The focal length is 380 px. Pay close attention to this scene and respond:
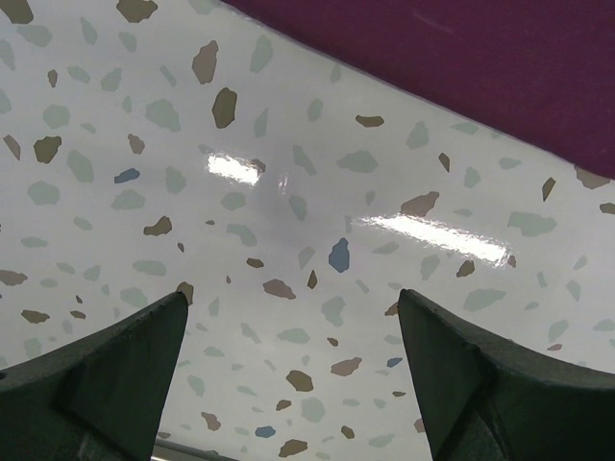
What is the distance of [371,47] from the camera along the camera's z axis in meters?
0.17

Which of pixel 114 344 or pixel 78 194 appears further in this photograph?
pixel 78 194

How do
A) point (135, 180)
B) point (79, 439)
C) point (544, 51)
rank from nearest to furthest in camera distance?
point (79, 439) → point (544, 51) → point (135, 180)

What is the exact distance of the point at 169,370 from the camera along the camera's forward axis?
0.13 metres

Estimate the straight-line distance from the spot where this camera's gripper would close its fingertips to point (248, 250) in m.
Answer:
0.08

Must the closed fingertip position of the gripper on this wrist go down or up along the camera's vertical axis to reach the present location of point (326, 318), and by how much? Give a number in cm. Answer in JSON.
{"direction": "down", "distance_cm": 2.9}

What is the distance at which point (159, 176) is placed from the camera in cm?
20.9

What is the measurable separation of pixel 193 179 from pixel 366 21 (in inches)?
4.69

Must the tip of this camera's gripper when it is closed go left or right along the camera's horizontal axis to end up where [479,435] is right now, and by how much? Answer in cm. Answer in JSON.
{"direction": "right", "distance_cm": 4.4}

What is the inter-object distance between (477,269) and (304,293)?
10.3 centimetres

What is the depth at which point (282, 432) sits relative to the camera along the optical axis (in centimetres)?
27.6

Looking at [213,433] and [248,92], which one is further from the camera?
[213,433]

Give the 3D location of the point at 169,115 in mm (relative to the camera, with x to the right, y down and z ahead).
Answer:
(-76, -62, 196)

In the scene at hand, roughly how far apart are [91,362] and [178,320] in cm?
5.5

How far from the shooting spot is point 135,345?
0.10 m

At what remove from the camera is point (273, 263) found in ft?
0.73

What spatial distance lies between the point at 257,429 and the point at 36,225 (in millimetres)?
204

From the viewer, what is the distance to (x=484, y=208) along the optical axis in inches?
7.99

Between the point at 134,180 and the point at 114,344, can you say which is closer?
the point at 114,344

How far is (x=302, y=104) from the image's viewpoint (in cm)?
18.9

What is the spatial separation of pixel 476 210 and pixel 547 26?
0.09m

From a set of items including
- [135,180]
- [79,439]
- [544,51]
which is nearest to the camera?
[79,439]

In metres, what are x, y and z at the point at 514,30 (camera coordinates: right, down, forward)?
(0.091, -0.092, 0.167)

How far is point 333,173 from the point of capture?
20.1 cm

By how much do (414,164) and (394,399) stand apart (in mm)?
162

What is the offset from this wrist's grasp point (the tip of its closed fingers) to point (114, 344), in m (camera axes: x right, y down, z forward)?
(-0.042, 0.003, -0.055)

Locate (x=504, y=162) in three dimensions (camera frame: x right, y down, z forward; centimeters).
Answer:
(9.9, -3.7, 19.3)
